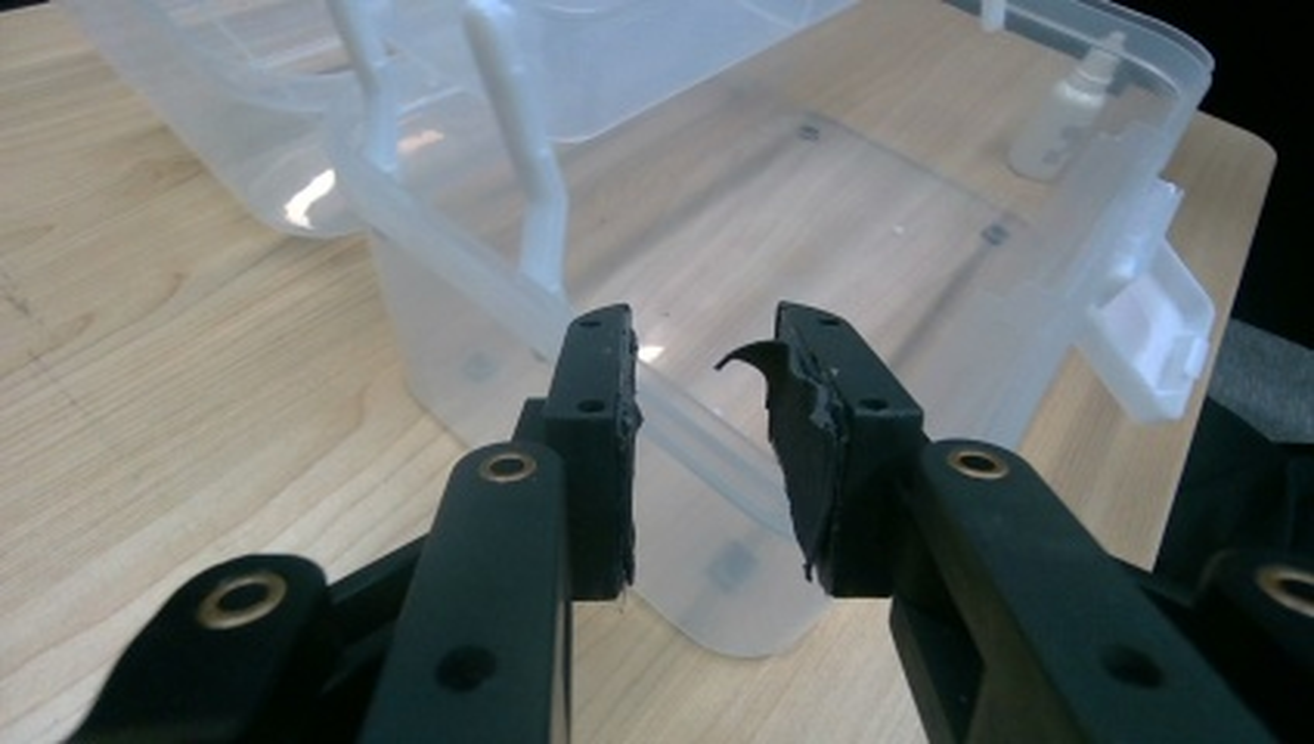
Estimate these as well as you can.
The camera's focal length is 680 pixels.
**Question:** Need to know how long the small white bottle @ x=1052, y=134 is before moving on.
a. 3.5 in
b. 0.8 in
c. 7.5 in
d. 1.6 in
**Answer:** a.

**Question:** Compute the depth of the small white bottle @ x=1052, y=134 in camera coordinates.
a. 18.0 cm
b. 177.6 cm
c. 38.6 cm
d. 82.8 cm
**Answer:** c.

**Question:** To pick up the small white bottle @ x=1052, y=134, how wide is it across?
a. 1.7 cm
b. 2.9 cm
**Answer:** b.

